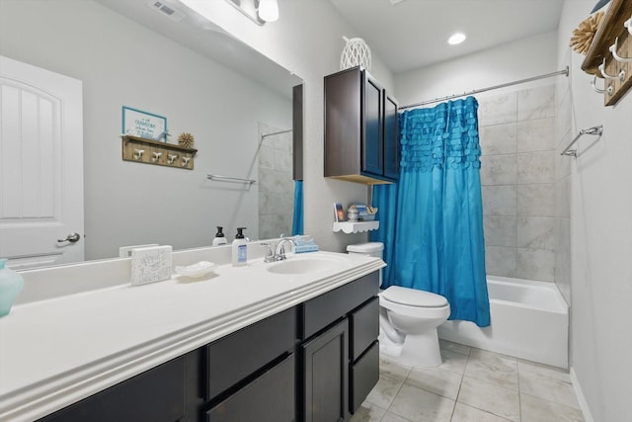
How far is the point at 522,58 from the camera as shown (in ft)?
7.95

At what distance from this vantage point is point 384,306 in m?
1.93

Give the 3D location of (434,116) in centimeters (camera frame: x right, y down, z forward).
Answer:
(97, -77, 223)

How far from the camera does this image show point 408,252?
2.36 m

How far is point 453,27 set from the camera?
7.29 ft

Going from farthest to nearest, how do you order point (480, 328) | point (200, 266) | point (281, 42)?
point (480, 328) > point (281, 42) > point (200, 266)

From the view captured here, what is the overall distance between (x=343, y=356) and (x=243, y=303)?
0.65m

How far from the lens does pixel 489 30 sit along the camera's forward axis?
89.4 inches

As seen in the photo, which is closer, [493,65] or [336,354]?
[336,354]

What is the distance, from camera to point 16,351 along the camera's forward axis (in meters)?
0.50

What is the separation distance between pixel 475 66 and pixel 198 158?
8.94 ft

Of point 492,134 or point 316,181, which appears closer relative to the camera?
point 316,181

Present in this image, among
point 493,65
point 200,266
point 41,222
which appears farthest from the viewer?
point 493,65

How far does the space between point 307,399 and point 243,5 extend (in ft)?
5.76

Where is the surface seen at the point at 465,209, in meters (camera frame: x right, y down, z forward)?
(1.14, -0.02, 2.10)

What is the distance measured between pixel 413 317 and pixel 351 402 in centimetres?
76

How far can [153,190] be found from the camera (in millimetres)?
1014

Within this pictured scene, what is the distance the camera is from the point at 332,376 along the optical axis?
3.62 feet

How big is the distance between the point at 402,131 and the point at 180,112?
1858 mm

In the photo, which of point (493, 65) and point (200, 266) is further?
point (493, 65)

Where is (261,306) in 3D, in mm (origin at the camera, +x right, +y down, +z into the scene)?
(-155, 271, 776)

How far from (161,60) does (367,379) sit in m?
1.68

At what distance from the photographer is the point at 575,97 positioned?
5.47 ft
